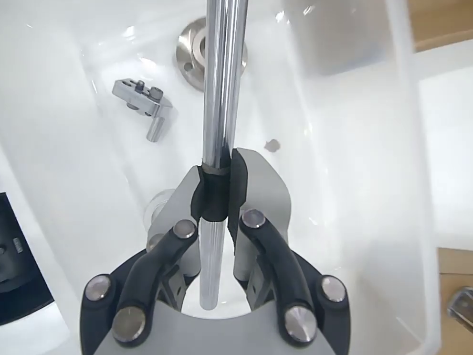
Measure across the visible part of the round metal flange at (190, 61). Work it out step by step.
Actual span: about 4.9 cm
Edge pixels: (190, 84), (191, 22)
Span in pixels = sqrt((191 - 190)^2 + (84 - 22)^2) = 62 px
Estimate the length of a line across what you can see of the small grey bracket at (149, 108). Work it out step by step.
Actual span: about 4.5 cm
Edge pixels: (126, 78), (163, 126)
Span in pixels = sqrt((163 - 126)^2 + (126 - 78)^2) = 61 px
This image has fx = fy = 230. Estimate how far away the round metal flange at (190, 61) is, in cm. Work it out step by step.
Depth = focal length * actual span / span in pixels = 230 * 4.9 / 62 = 18.2 cm
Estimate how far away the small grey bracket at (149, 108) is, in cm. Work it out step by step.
Depth = focal length * actual span / span in pixels = 230 * 4.5 / 61 = 17.0 cm
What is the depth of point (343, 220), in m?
0.219
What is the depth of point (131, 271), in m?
0.069
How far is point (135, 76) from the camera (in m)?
0.187
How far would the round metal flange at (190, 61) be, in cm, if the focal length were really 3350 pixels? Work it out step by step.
Depth = focal length * actual span / span in pixels = 3350 * 4.9 / 62 = 264.8 cm
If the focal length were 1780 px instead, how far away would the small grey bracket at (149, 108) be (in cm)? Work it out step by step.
Depth = focal length * actual span / span in pixels = 1780 * 4.5 / 61 = 131.3 cm
